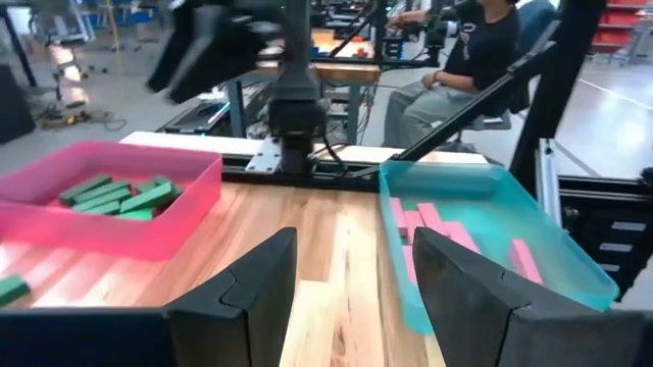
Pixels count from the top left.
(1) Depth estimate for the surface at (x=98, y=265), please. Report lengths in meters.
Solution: The depth is 0.391 meters.
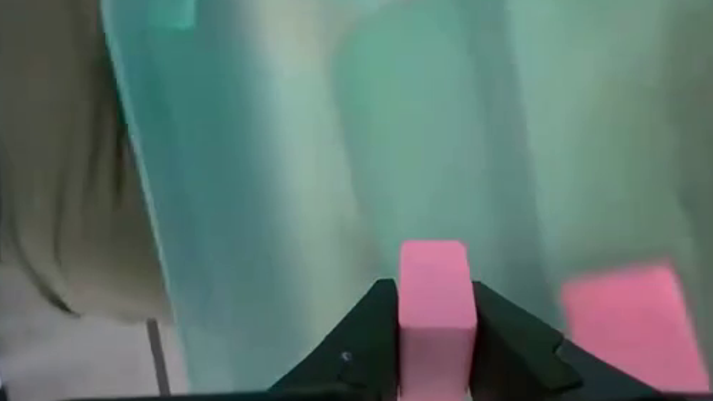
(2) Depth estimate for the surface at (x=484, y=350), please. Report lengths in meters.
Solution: The depth is 0.082 meters.
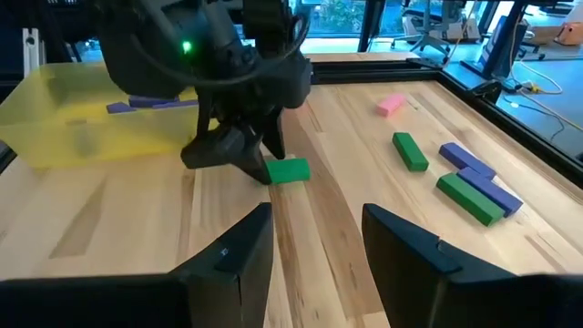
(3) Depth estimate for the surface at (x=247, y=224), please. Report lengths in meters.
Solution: The depth is 0.085 meters.
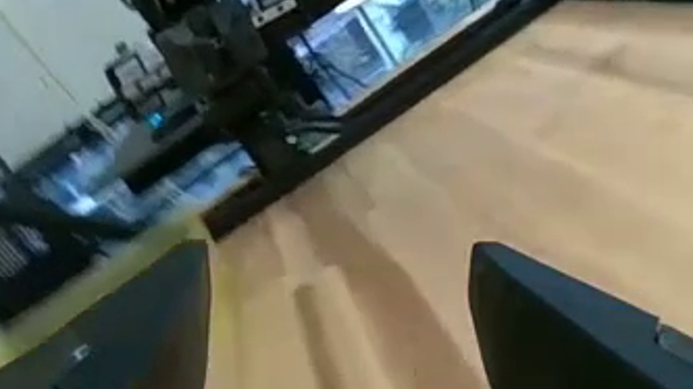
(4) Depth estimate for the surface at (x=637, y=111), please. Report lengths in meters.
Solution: The depth is 0.488 meters.
